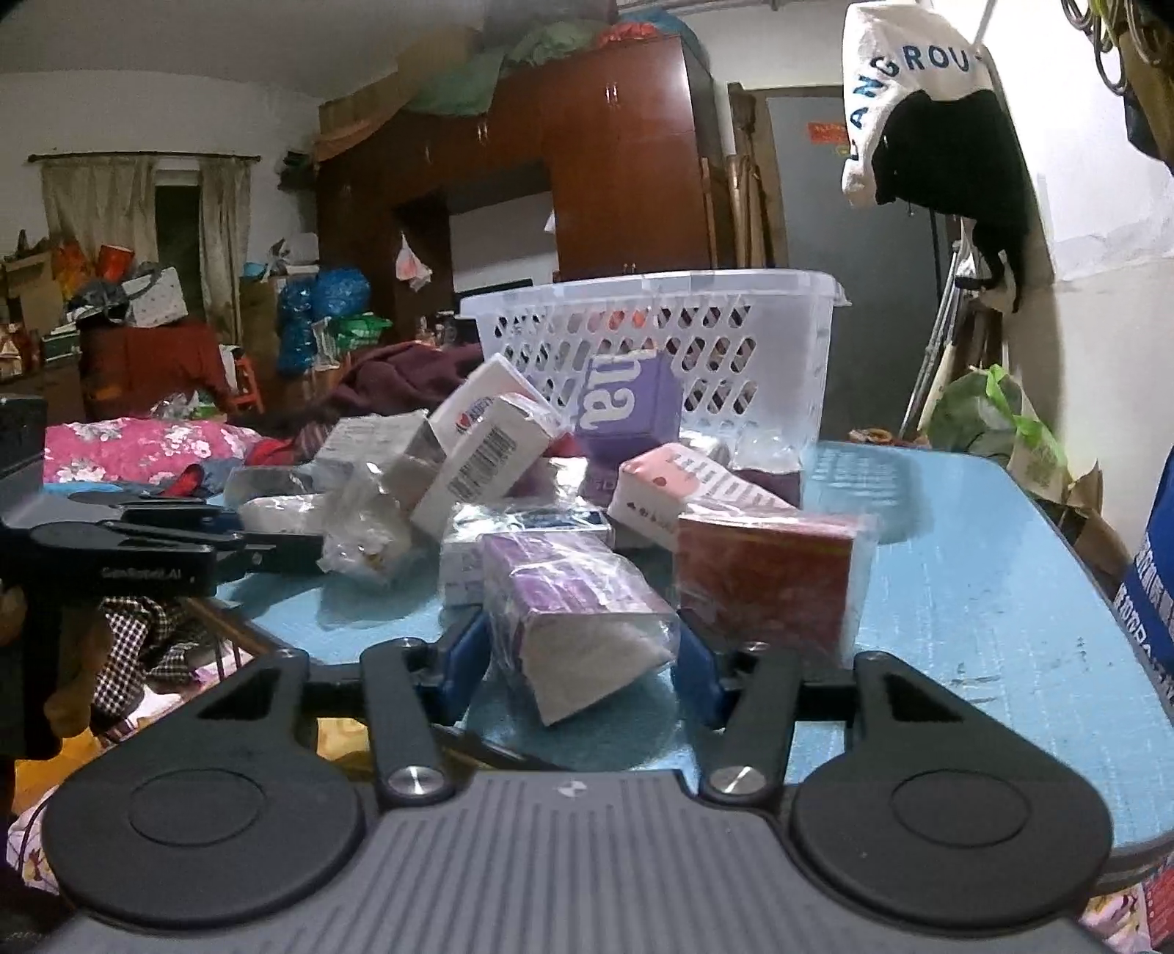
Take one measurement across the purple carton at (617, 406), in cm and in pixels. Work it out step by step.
Actual size ≈ 4.9 cm
Edges: (578, 402), (681, 413)
Size in the image = √((681 - 578)² + (413 - 402)²) = 104 px
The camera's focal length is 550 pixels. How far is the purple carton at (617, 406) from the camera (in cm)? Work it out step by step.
Distance from the camera = focal length × actual size / size in the image = 550 × 4.9 / 104 = 25.9 cm
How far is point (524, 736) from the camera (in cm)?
12.8
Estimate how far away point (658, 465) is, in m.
0.21
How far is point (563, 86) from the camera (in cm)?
225.0
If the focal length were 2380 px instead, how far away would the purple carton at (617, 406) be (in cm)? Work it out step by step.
Distance from the camera = focal length × actual size / size in the image = 2380 × 4.9 / 104 = 112.1 cm
